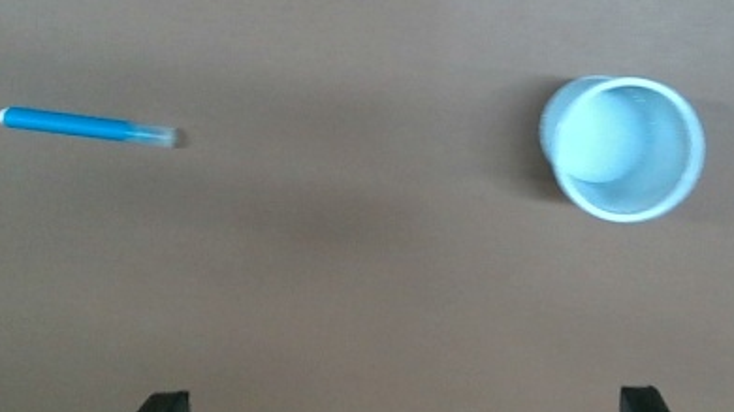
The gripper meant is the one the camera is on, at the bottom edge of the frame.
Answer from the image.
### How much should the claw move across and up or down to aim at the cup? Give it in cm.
13.8 right, 1.8 up

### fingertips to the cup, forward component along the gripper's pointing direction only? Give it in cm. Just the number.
37.0

